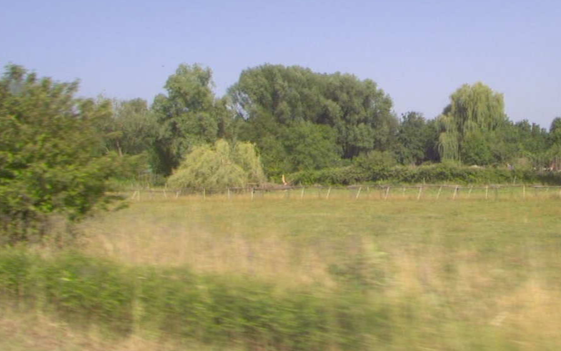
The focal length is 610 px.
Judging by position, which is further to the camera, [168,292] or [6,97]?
[6,97]

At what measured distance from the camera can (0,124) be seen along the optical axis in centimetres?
1107

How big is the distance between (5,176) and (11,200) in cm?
43

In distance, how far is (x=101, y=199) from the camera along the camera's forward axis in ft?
40.3

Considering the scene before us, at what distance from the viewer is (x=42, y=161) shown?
38.4 feet

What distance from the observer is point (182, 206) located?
52959mm

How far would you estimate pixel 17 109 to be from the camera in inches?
464

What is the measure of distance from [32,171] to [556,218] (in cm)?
2734

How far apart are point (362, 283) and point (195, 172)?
2565 inches

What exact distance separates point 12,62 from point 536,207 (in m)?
35.8

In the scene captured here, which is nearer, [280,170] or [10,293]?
[10,293]

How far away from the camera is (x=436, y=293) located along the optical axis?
12784 millimetres

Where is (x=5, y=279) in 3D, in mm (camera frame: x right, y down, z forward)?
(-3418, 1277, 8621)

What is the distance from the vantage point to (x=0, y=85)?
487 inches

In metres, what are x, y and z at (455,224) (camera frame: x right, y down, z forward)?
(8.42, 2.28, 28.62)

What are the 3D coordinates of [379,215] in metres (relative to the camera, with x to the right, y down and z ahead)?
(6.07, 2.35, 36.82)

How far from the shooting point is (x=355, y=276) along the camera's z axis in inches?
250

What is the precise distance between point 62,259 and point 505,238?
63.4 ft

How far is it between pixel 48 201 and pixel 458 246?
46.7 ft

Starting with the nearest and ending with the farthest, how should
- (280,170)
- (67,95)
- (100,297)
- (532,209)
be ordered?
(100,297) → (67,95) → (532,209) → (280,170)

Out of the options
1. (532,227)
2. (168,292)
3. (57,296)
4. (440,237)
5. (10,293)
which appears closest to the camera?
(168,292)

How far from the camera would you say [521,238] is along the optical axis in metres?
22.8
